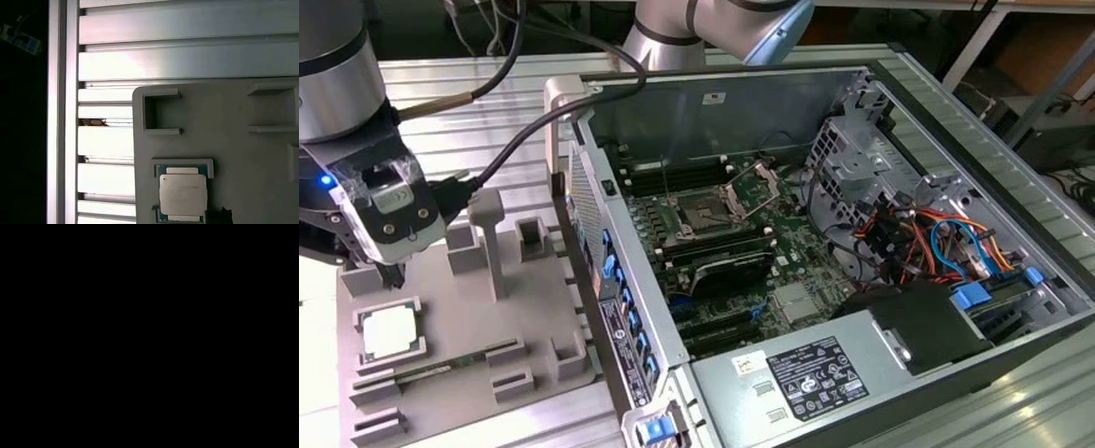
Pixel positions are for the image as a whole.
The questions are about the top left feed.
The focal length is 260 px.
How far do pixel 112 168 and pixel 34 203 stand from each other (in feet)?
3.857

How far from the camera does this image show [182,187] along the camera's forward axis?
234 millimetres

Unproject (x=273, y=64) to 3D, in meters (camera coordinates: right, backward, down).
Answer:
(0.111, -0.241, -0.043)

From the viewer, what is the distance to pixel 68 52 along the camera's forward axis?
28.1cm

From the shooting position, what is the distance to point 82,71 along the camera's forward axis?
0.915ft

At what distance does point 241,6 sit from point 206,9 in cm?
3.1

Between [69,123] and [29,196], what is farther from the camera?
[29,196]

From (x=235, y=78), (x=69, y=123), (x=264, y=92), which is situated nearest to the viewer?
(x=264, y=92)

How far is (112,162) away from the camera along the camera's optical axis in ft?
0.884

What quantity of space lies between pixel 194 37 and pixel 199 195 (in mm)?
147

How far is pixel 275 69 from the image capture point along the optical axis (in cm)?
24.1

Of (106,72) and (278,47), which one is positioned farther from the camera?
(106,72)

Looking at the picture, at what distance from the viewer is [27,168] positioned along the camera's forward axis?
124.8 cm

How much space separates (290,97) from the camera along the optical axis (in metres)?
0.211

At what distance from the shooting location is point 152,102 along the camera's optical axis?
0.244 m

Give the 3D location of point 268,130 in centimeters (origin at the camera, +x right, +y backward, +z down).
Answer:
(9.2, -20.8, 1.4)

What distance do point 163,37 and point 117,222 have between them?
0.191 m
